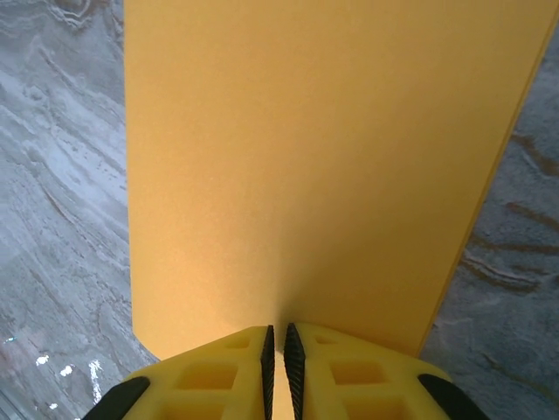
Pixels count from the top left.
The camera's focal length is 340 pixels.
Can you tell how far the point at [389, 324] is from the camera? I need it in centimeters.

7.6 cm.

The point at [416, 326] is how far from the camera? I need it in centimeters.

Roughly 7.3 cm.

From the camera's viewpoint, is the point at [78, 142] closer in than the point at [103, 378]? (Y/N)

Y

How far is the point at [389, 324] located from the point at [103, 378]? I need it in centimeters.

About 15.4 cm.

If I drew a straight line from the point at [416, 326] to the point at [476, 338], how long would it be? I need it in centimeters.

Somewhere around 1.1 cm.

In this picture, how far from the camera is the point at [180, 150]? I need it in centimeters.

9.3 cm, roughly.

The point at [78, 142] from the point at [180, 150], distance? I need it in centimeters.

5.4 cm

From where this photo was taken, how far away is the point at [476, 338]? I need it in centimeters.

I'd estimate 6.8 cm.

